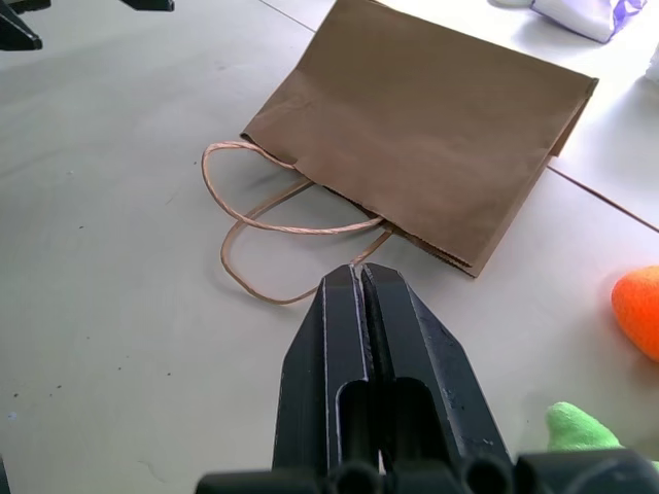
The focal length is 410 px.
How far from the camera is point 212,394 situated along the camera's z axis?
0.212m

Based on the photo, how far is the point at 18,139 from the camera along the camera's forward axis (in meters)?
0.337

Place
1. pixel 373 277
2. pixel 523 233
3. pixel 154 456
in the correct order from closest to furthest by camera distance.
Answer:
pixel 373 277
pixel 154 456
pixel 523 233

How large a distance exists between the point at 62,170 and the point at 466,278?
1.015 feet

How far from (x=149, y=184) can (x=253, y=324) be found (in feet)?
0.476

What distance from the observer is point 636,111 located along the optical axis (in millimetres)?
340

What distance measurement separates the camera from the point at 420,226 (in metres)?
0.258

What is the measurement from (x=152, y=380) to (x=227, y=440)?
0.053 metres

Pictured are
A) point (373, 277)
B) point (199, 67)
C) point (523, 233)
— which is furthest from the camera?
point (199, 67)

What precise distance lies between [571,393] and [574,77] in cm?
18.9

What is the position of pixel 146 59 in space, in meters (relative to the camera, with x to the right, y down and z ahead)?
(-0.182, -0.192, 0.412)

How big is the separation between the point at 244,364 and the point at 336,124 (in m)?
0.182

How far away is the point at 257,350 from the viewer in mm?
226

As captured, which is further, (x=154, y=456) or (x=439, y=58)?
(x=439, y=58)

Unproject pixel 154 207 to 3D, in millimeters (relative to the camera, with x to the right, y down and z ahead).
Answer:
(-121, -28, 289)

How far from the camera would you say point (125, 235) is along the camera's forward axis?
0.274 m

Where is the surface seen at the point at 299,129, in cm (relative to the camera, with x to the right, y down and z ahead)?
(-1.9, -8.8, 30.4)

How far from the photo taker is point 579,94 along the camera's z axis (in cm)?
25.0

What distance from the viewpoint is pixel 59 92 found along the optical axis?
378mm

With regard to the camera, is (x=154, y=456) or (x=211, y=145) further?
(x=211, y=145)

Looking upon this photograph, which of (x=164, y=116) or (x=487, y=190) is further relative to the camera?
(x=164, y=116)

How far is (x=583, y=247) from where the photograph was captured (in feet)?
0.862

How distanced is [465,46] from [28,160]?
1.130 feet
